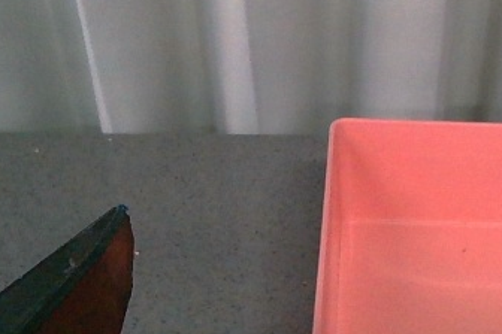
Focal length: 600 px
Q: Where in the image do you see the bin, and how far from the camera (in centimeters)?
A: (324, 294), 35.7 cm
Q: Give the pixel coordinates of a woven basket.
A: I can't find the woven basket in this picture.
